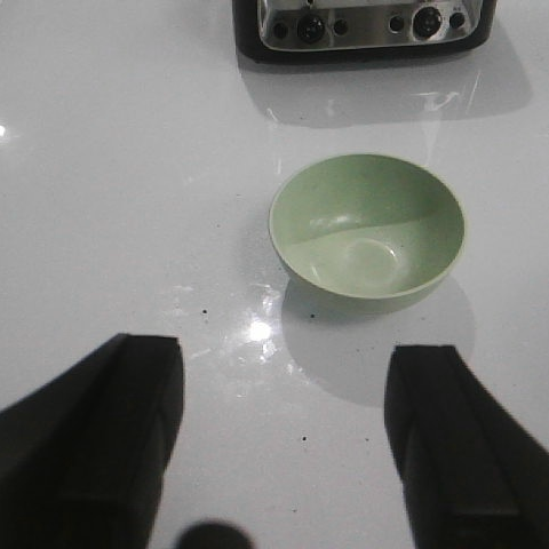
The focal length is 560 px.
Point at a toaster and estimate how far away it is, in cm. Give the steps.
Location: (277, 31)
Edge pixels: (236, 31), (490, 31)
Apparent size = 490 − 236 = 254 px
Physical size ≈ 25.8 cm
Distance = focal length × physical size ÷ apparent size = 560 × 25.8 ÷ 254 = 56.9 cm
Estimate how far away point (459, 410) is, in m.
0.093
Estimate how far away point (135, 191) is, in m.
0.492
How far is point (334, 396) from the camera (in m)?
0.364
